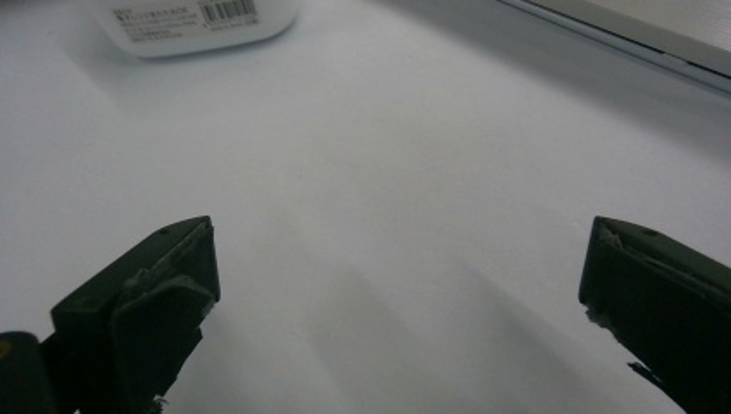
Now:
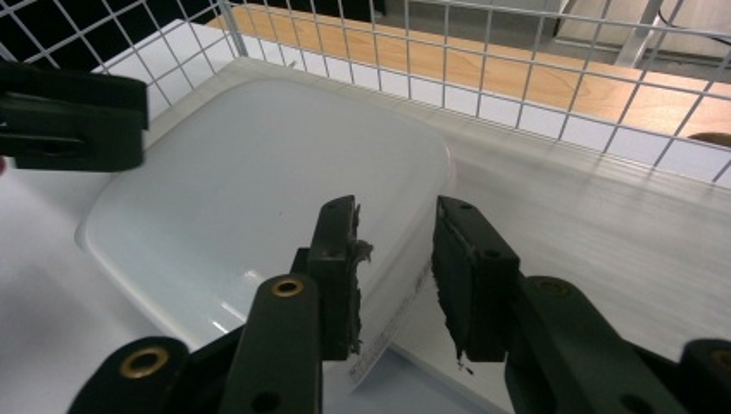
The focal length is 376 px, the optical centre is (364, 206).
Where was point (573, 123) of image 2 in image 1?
out of view
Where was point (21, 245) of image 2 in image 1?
out of view
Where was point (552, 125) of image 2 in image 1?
out of view
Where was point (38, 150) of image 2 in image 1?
moved
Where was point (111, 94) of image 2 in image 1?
out of view
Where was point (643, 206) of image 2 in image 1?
out of view
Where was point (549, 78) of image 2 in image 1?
out of view
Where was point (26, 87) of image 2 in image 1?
out of view
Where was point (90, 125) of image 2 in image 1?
out of view
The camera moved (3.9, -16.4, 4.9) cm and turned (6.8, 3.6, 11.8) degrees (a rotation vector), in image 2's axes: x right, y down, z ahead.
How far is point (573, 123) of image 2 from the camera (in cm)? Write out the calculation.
Same point in image 1: out of view, so can't triangulate
Depth ~ 24.2 cm
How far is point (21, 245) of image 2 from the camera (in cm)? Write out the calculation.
Same point in image 1: out of view, so can't triangulate
Depth ~ 25.1 cm
